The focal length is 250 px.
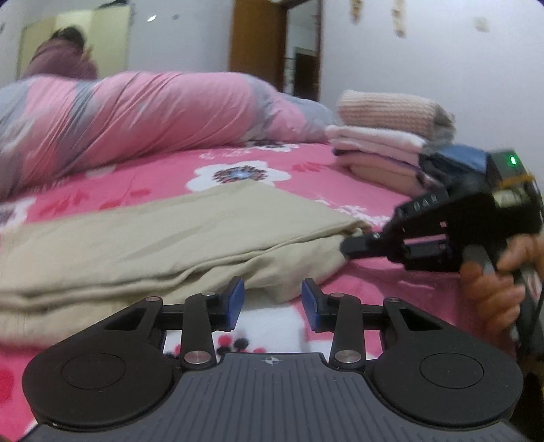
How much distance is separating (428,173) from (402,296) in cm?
35.1

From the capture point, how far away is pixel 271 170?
0.61 m

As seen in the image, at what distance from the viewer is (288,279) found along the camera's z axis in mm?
192

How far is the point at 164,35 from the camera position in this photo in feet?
5.84

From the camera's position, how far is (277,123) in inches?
36.76

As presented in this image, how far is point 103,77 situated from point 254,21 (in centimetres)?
150.9

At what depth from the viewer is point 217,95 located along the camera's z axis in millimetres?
696

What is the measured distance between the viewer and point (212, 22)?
6.275 ft

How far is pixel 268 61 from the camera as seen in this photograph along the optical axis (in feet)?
7.54

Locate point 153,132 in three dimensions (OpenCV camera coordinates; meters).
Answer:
(-0.329, -0.253, 0.617)

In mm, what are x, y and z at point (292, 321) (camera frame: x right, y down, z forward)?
(15, 72, 182)

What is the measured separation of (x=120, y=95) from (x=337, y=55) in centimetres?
177.5

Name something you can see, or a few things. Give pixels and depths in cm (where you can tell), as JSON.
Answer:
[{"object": "person", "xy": [65, 54]}, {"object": "beige garment", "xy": [163, 238], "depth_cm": 24.3}, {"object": "pink flowered bed sheet", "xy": [163, 177], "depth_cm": 53.2}]

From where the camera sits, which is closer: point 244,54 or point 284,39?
point 244,54

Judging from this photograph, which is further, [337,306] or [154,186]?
[154,186]

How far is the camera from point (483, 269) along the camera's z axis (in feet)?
0.46

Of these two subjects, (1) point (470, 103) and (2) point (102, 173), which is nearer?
(2) point (102, 173)

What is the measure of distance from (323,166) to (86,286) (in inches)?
25.53
